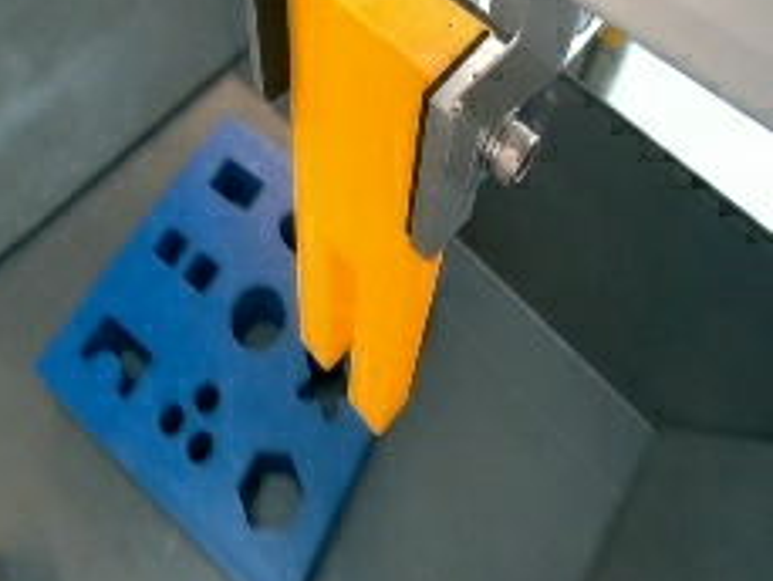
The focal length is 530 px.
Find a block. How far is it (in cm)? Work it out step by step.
Location: (187, 363)
Edge pixels: (131, 239), (360, 469)
Apparent size = √((360 − 131)² + (469 − 239)²) = 325 px
Physical size ≈ 22.8 cm
Distance from the camera = focal length × physical size / apparent size = 530 × 22.8 / 325 = 37.2 cm
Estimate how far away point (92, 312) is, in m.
0.405
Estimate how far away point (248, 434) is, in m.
0.367
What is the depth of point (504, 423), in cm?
42.2
